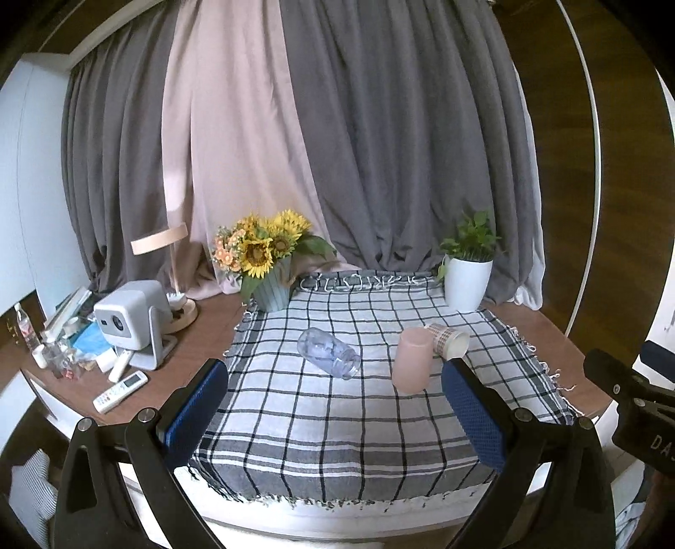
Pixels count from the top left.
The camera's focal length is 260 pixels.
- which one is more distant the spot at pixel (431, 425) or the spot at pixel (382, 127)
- The spot at pixel (382, 127).
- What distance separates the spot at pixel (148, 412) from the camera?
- ~61 mm.
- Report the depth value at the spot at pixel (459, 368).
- ~91 mm.
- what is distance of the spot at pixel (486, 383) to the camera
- ~423 mm.
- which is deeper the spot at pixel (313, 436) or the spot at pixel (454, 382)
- The spot at pixel (313, 436).
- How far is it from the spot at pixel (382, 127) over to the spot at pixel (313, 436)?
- ~767 mm.
